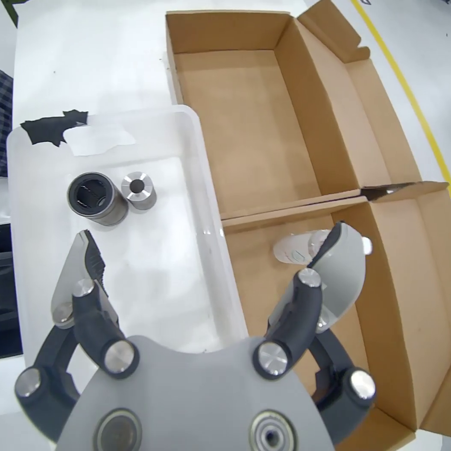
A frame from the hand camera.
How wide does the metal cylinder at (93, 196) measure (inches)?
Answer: 1.9
